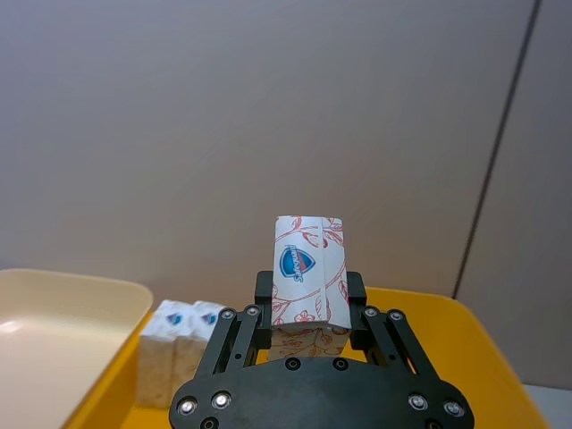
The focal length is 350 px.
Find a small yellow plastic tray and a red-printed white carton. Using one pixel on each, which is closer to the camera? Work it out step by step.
Small yellow plastic tray: pixel (467, 359), depth: about 39.1 cm
Red-printed white carton: pixel (310, 308), depth: about 14.9 cm
Comparison: 14.9 < 39.1
Answer: red-printed white carton
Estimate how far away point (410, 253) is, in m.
0.416
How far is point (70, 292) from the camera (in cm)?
47.5
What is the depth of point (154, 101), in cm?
38.1
